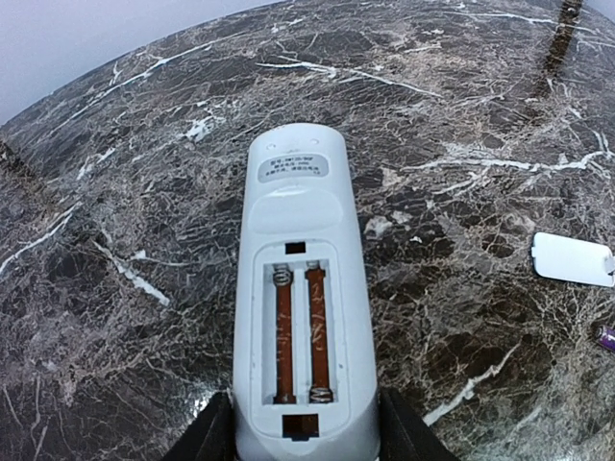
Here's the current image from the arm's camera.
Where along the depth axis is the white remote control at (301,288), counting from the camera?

Depth: 101 mm.

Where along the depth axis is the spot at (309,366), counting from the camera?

Depth: 88 mm.

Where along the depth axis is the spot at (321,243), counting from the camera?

Depth: 107 mm.

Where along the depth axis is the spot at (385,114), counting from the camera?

Depth: 223 mm.

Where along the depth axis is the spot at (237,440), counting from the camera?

Depth: 80 mm.

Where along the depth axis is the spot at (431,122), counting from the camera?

Depth: 213 mm.

